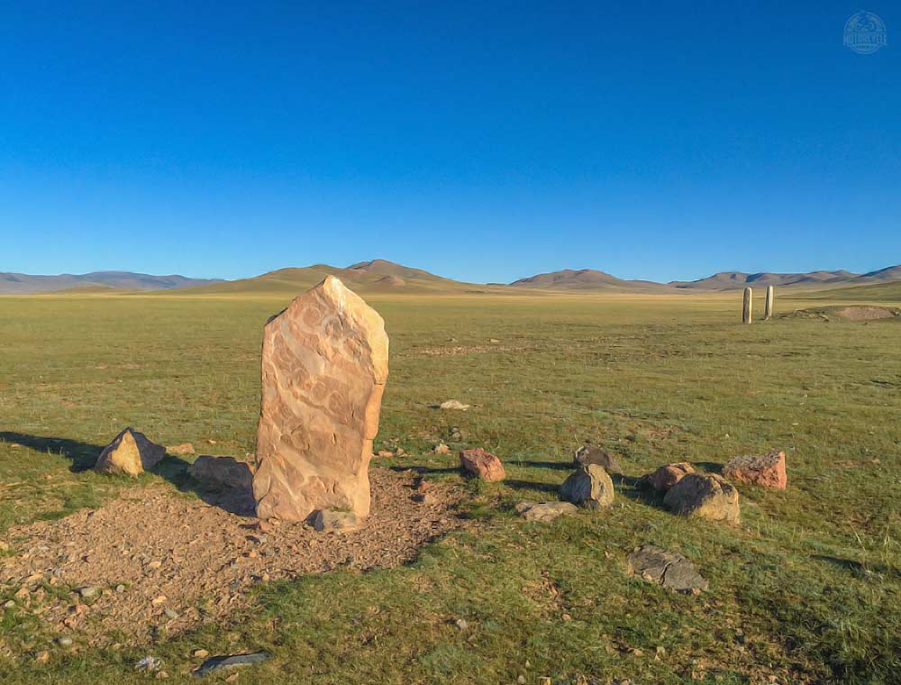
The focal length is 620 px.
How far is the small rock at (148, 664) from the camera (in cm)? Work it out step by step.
Edges: (135, 664), (161, 664)
Real size ≈ 21.6 cm
Size in the image = 161 − 135 = 26 px
Distance from the camera = focal length × real size / size in the image = 620 × 21.6 / 26 = 515.1 cm
